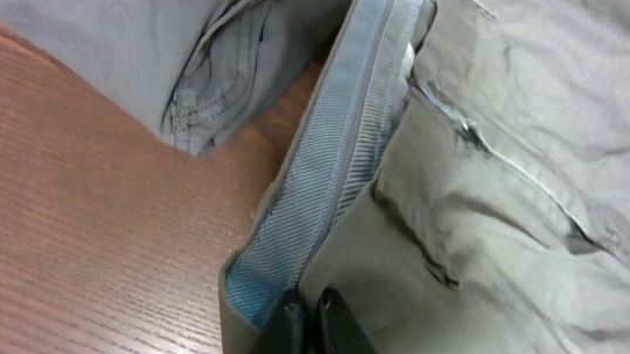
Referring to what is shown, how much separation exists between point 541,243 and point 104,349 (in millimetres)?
265

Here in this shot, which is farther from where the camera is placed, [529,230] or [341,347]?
[529,230]

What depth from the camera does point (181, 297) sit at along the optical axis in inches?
8.18

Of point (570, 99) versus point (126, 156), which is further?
point (570, 99)

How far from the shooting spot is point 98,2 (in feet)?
0.584

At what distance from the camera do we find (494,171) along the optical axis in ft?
0.801

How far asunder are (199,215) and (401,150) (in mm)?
127

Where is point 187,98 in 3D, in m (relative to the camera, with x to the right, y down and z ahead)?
(-0.065, -0.041, 0.193)

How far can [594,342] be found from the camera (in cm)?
23.8

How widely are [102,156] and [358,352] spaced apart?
0.201m

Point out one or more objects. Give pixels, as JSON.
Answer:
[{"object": "ribbed waistband", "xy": [333, 175]}]

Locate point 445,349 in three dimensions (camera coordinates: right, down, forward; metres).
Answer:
(0.077, 0.103, 0.223)

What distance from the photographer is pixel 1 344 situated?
0.191 m

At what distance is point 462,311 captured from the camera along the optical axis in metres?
0.229

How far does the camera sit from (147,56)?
0.586 ft

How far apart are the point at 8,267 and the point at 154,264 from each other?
73 mm

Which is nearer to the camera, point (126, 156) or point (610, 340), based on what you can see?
point (126, 156)

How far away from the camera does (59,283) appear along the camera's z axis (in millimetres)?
199
